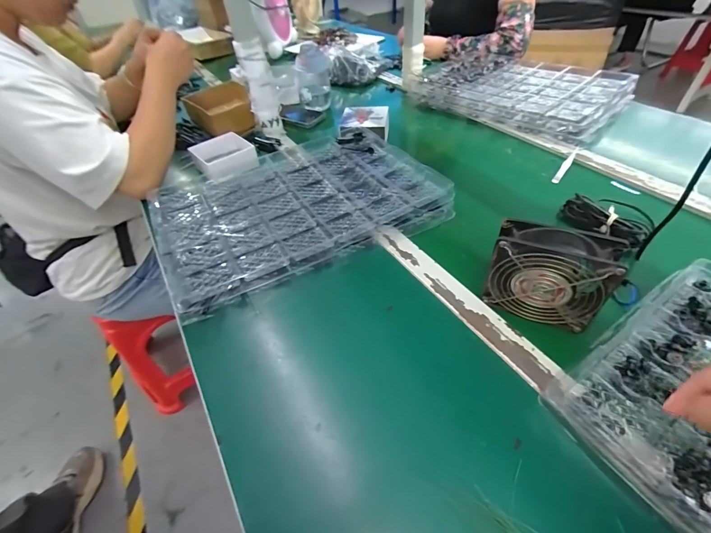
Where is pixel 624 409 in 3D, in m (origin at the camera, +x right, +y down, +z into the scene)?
(0.252, 0.134, 0.314)

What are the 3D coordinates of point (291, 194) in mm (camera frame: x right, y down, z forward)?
(-113, -126, 587)

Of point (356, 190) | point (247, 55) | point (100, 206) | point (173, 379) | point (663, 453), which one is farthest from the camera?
point (173, 379)

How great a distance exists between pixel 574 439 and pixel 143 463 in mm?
1175

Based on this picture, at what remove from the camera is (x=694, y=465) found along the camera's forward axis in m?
0.27

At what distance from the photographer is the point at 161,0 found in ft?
6.76

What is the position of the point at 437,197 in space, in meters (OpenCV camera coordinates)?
(0.133, -0.111, 0.540)

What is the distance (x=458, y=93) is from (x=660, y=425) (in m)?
0.79

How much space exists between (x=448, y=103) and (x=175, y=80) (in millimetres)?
629

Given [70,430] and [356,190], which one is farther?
[70,430]

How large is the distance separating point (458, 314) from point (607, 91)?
712 mm

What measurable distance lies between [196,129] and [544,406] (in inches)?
39.25

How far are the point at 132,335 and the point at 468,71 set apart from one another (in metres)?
1.18

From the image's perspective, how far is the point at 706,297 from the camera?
39.4 cm

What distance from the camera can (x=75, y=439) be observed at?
1.30m

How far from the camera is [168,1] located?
2.11 m

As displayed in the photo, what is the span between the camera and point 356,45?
54.96 inches

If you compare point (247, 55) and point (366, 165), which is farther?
point (247, 55)

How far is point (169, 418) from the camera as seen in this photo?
105.2 cm

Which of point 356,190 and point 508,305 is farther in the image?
point 356,190

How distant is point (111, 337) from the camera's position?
89.5 centimetres

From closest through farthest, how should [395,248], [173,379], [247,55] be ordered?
[395,248] < [247,55] < [173,379]

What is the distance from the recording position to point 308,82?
937 millimetres
